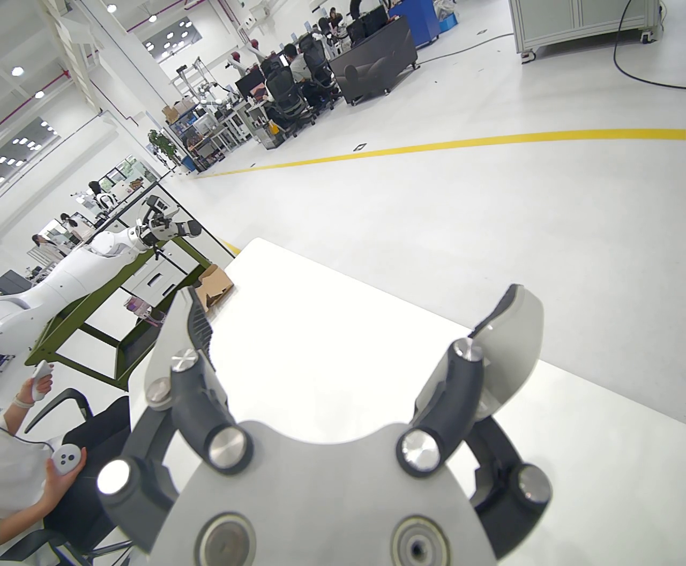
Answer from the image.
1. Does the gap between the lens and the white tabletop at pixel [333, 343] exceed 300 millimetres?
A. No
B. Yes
B
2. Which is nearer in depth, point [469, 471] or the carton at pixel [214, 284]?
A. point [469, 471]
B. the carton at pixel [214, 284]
A
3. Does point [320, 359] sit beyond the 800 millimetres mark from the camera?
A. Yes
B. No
B
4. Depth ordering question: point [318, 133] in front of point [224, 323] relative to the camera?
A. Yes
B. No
B
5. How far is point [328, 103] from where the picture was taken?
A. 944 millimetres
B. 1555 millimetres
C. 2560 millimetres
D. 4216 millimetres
D
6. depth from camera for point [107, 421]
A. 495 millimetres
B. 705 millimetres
B
